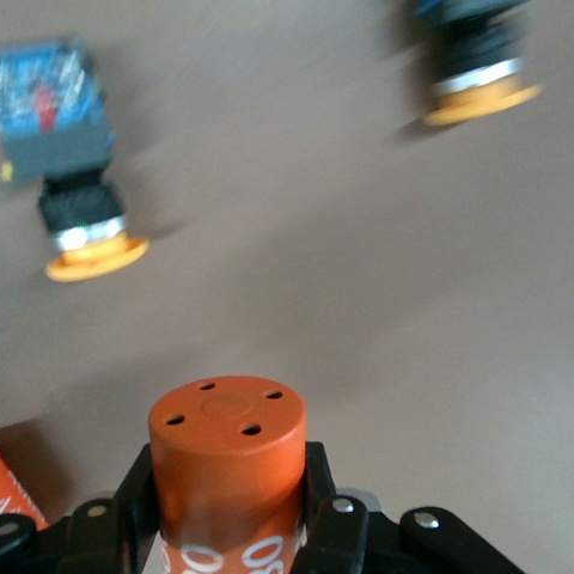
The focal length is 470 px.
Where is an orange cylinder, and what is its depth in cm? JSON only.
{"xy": [229, 450], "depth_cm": 11.5}
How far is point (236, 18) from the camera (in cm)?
17.9
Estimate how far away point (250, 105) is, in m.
0.191
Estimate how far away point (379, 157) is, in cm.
21.2
